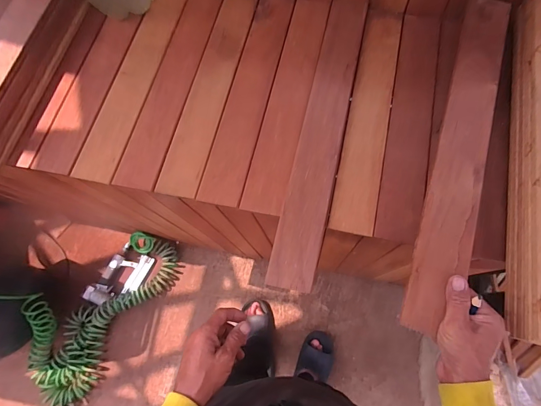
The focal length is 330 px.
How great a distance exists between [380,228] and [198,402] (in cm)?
31.1

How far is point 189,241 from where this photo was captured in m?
1.248

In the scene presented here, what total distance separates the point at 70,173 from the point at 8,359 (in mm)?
1193

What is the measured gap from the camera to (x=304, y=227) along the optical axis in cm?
46.6

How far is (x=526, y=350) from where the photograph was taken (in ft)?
3.343

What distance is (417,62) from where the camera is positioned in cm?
54.4

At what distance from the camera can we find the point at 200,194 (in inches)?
20.20

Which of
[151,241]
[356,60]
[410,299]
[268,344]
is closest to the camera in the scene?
[410,299]

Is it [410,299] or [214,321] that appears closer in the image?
[410,299]

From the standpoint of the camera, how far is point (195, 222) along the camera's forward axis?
876mm

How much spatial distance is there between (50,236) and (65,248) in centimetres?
7.2

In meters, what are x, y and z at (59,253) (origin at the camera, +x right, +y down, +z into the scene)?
(-0.831, 0.199, 1.427)

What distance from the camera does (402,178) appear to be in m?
0.484

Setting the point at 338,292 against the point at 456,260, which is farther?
the point at 338,292

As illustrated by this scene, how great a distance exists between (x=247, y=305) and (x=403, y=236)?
0.873 meters

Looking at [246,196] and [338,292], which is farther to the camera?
[338,292]

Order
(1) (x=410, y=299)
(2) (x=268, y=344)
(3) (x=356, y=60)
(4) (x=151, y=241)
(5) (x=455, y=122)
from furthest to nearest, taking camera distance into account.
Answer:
(4) (x=151, y=241), (2) (x=268, y=344), (3) (x=356, y=60), (5) (x=455, y=122), (1) (x=410, y=299)

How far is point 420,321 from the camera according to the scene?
0.358m

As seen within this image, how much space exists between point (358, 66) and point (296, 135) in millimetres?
168

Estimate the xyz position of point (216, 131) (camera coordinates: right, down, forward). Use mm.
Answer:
(-83, -115, 541)

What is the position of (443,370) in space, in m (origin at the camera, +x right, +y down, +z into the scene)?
(0.188, 0.181, 0.349)

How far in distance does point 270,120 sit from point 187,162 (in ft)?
0.475

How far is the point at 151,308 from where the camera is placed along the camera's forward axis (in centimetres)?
130.2
